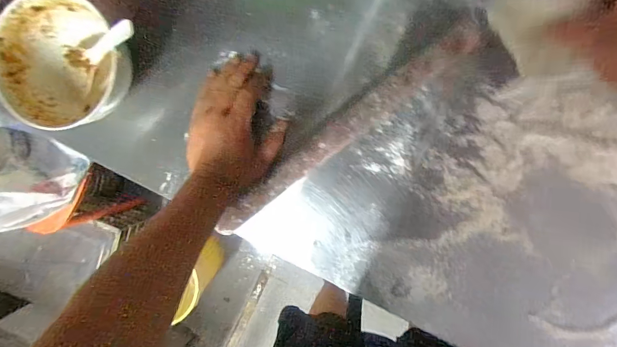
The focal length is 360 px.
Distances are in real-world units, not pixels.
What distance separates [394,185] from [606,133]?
0.801 feet

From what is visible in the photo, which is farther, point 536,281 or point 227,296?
point 227,296

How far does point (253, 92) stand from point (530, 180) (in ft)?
1.173

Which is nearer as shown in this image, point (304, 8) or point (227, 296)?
point (304, 8)

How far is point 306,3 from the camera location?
442mm

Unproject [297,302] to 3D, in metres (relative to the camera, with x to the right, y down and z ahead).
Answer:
(-0.044, 0.504, 1.412)

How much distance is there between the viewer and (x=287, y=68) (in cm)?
45.7

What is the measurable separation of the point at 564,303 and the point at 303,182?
1.176 feet

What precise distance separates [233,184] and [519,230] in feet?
1.173

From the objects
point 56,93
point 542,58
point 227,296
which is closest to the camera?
point 542,58

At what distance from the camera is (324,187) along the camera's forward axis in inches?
17.71

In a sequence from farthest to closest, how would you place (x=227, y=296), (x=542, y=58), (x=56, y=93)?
(x=227, y=296), (x=56, y=93), (x=542, y=58)

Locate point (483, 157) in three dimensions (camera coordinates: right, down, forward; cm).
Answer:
(21.5, -2.0, 44.0)

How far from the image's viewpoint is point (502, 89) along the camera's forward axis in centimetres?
43.4

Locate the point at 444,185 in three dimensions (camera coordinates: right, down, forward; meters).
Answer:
(0.170, 0.015, 0.451)

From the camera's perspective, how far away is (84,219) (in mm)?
1139

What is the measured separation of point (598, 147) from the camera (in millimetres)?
417

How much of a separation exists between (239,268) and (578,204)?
45.45 inches

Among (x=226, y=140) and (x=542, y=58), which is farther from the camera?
(x=226, y=140)

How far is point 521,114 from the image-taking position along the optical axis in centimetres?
43.4

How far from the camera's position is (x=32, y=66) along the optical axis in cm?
44.5

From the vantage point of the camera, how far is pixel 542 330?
0.454 meters

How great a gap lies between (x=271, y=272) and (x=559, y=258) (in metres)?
1.073
